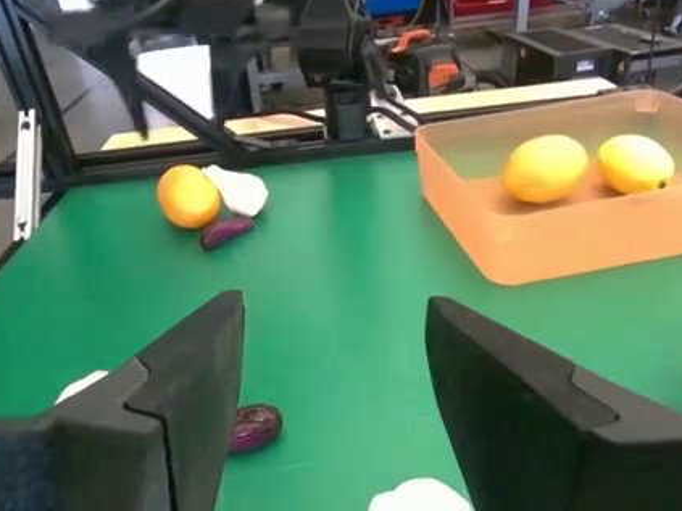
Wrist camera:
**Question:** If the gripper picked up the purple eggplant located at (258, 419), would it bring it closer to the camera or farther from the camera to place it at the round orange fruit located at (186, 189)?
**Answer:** Farther

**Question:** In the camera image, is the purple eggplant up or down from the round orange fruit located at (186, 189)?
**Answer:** Down

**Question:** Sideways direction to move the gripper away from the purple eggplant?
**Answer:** Right

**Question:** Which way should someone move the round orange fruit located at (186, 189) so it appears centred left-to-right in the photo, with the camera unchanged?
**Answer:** Right

